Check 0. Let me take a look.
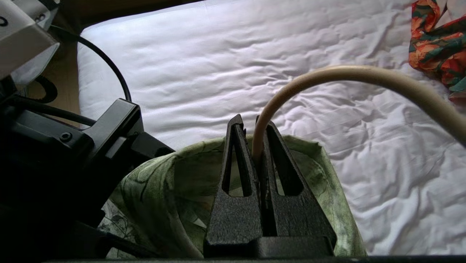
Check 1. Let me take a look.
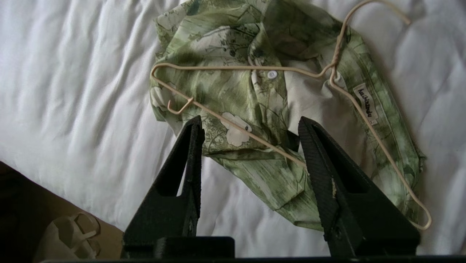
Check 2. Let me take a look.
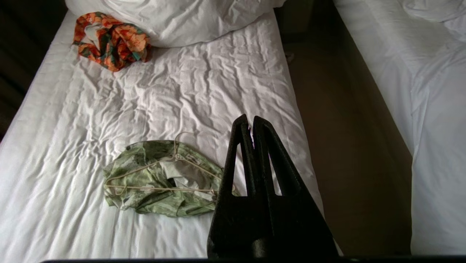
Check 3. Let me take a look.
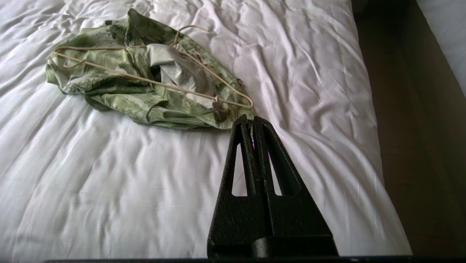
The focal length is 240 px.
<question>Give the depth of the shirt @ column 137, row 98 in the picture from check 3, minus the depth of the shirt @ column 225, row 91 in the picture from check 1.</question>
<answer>110 millimeters</answer>
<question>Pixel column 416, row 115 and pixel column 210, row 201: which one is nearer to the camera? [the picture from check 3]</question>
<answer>pixel column 210, row 201</answer>
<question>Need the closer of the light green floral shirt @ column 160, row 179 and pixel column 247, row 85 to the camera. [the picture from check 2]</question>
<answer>the light green floral shirt @ column 160, row 179</answer>
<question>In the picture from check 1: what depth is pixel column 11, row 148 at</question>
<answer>482 millimeters</answer>
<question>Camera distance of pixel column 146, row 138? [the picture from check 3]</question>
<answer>421 millimeters</answer>
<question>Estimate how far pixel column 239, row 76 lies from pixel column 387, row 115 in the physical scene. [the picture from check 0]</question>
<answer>405 millimeters</answer>
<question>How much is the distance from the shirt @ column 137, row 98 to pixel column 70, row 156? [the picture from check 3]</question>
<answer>148 millimeters</answer>
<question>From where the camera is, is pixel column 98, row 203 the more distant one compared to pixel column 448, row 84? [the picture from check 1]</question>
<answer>yes</answer>
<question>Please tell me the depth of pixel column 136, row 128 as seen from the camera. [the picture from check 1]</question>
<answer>404 millimeters</answer>
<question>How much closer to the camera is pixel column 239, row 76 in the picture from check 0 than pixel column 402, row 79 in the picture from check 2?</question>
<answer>458 millimeters</answer>
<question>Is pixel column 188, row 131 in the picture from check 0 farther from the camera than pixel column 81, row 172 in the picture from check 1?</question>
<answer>yes</answer>
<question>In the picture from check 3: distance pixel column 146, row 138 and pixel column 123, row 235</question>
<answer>161 millimeters</answer>
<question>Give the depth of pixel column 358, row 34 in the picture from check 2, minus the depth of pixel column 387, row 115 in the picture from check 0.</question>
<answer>811 millimeters</answer>
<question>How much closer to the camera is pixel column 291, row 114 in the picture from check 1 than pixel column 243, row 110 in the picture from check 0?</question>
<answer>303 millimeters</answer>
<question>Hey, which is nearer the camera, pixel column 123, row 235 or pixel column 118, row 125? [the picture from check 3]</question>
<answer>pixel column 123, row 235</answer>
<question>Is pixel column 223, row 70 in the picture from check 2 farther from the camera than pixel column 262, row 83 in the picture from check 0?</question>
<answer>yes</answer>
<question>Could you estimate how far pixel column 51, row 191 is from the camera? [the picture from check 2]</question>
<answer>790 millimeters</answer>
